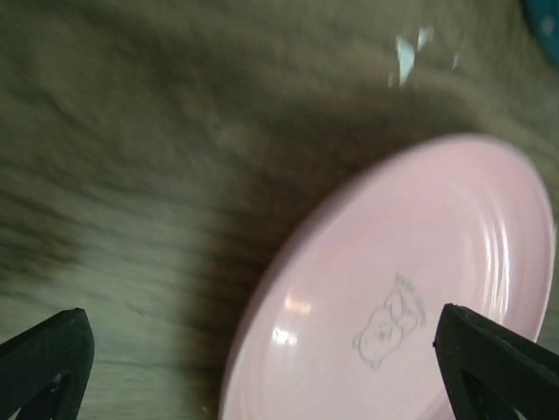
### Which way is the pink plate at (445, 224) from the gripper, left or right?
right

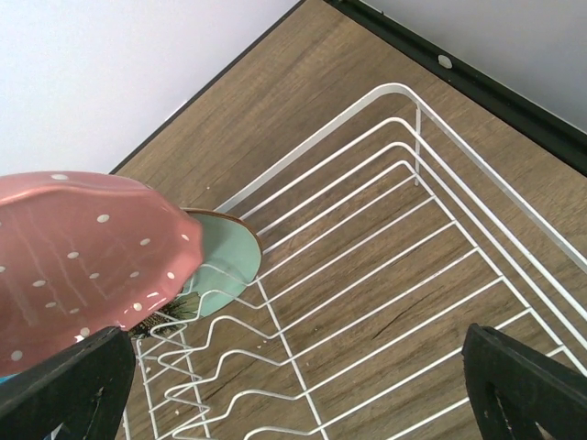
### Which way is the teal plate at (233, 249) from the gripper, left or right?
left

